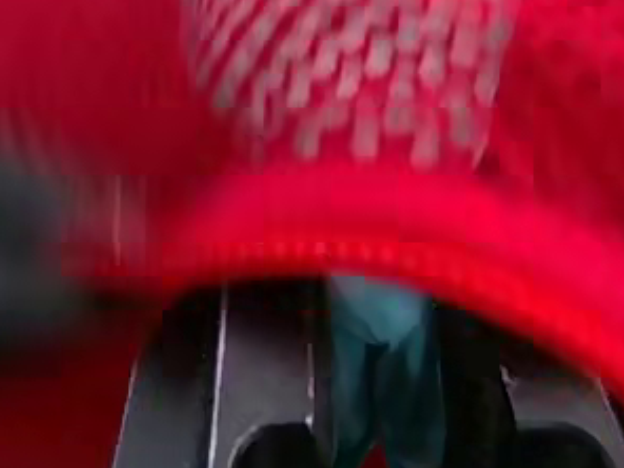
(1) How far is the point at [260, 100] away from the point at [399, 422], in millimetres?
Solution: 33 millimetres.
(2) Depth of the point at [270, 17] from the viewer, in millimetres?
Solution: 75 millimetres.
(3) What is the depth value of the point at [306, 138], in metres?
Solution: 0.073 metres.
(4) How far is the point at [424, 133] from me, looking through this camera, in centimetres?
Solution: 7.2 centimetres.
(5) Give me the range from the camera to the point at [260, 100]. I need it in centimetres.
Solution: 7.5 centimetres.
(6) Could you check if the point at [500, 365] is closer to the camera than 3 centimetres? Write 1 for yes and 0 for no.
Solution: 0
